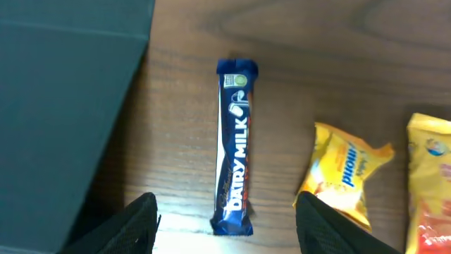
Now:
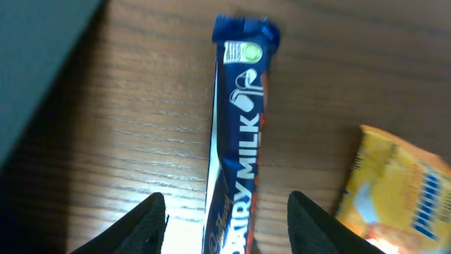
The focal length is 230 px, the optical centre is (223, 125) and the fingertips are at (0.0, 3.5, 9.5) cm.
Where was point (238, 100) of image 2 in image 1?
[234, 109]
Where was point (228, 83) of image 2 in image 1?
[227, 99]
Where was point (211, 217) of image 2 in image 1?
[219, 184]
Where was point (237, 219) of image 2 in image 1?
[236, 182]
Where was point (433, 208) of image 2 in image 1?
[353, 169]
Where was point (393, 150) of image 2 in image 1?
[331, 136]
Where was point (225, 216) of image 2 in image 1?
[228, 181]
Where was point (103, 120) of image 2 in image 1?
[145, 126]
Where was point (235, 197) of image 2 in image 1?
[234, 168]
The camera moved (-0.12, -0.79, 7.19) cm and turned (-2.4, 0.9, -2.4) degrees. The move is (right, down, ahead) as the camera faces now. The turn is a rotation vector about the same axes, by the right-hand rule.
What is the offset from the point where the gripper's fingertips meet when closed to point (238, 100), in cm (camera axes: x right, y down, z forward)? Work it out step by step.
Same point in image 1: (234, 109)
Lens distortion: small
Without the rotation = (234, 109) rotated by (2.4, -0.9, 2.4) degrees = (231, 100)
Disparity in x = 231 − 238 = -7 px, too small to triangulate
Estimated depth ≈ 11.6 cm
Right of the camera = (x − centre x) × depth / focal length = (238 − 223) × 11.6 / 230 = 0.8 cm
Down from the camera = (y − centre y) × depth / focal length = (100 − 125) × 11.6 / 230 = -1.3 cm
Offset = (right, down, depth) − fingertips = (0.8, -1.3, 11.6) − (0.0, 3.5, 9.5) = (0.8, -4.8, 2.1) cm
Between the fingers? no
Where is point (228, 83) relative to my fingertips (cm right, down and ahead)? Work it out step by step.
Same point in image 1: (227, 99)
Lens distortion: small
Without the rotation = (227, 99) rotated by (2.4, -0.9, 2.4) degrees = (225, 89)
Disparity in y = 89 − 83 = 6 px, too small to triangulate
Estimated depth ≈ 11.7 cm
Right of the camera = (x − centre x) × depth / focal length = (228 − 223) × 11.7 / 230 = 0.3 cm
Down from the camera = (y − centre y) × depth / focal length = (83 − 125) × 11.7 / 230 = -2.1 cm
Offset = (right, down, depth) − fingertips = (0.3, -2.1, 11.7) − (0.0, 3.5, 9.5) = (0.3, -5.6, 2.2) cm
Between the fingers? no
